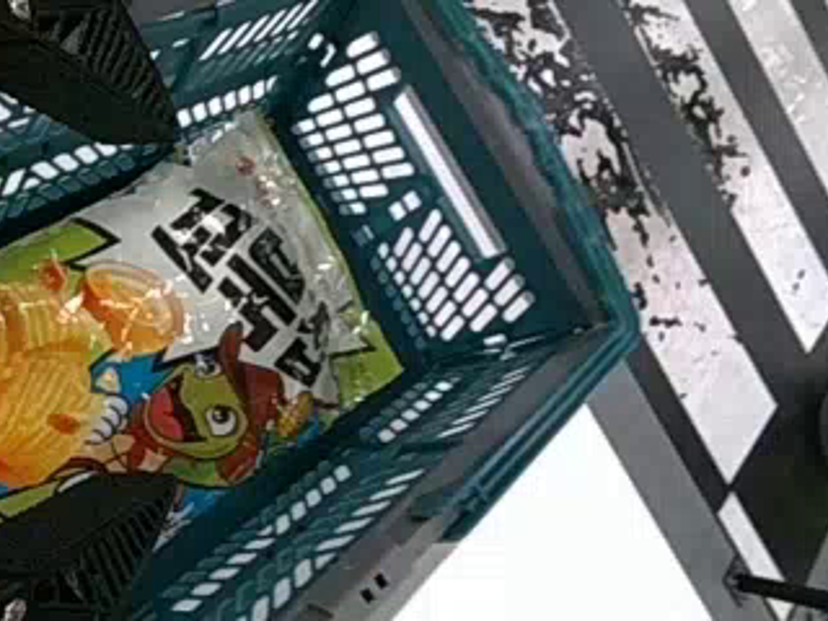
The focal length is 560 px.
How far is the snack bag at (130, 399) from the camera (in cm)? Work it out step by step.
True span ~ 14.0 cm
Edges: (40, 232), (195, 519)
Span in pixels = sqrt((195 - 40)**2 + (519 - 232)**2) = 326 px
Distance = focal length * true span / span in pixels = 560 * 14.0 / 326 = 24.0 cm
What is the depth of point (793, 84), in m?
2.434
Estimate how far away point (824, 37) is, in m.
2.683
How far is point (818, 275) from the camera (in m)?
2.201
